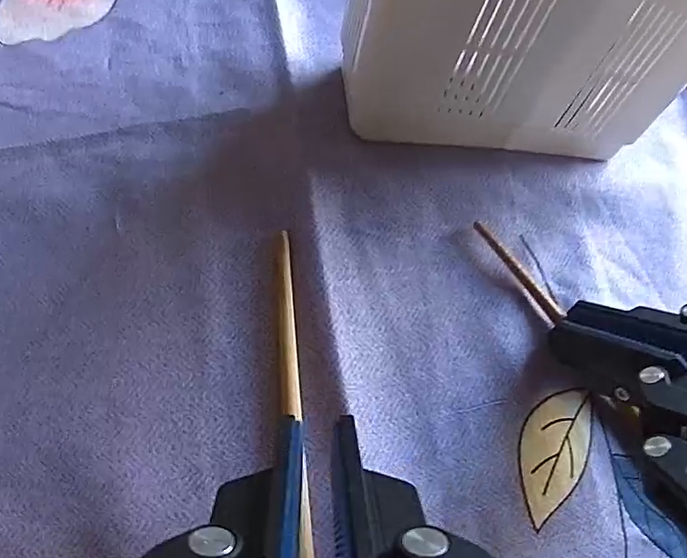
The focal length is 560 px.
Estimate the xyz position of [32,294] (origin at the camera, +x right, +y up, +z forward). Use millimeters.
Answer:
(-106, -5, 170)

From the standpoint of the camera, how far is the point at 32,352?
16.2 centimetres

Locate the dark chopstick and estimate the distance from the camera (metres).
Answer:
(513, 269), 0.203 metres

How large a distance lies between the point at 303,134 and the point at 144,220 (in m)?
0.07

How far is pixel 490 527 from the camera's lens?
0.16 m

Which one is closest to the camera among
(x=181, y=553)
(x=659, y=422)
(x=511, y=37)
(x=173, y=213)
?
(x=181, y=553)

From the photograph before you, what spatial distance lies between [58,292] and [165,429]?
0.198 feet

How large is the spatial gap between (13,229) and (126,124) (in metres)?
0.06

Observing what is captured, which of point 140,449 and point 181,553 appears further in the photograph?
point 140,449

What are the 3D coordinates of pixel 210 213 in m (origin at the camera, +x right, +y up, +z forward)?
(-0.047, 0.024, 0.194)

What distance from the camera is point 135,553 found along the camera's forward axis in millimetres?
142

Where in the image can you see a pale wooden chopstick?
(286, 328)

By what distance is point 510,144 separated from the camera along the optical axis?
0.23m

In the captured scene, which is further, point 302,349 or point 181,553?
point 302,349

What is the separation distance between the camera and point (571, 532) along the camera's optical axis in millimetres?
167

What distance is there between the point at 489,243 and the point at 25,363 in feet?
0.56

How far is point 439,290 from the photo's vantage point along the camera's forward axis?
198 mm

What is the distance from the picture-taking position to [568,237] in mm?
218

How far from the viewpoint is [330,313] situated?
0.608 ft
